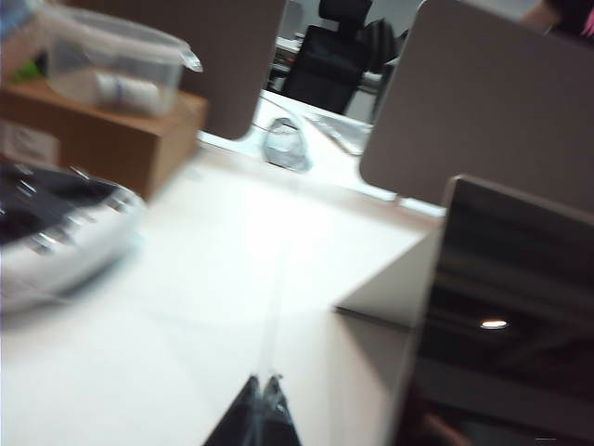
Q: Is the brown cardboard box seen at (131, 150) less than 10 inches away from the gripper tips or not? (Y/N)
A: N.
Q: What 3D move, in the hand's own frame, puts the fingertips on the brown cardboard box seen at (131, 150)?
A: Left 7.7 inches, down 1.8 inches, forward 14.1 inches.
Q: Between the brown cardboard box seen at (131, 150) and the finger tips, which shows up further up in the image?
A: The brown cardboard box seen at (131, 150).
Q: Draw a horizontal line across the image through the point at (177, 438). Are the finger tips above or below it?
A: Above.
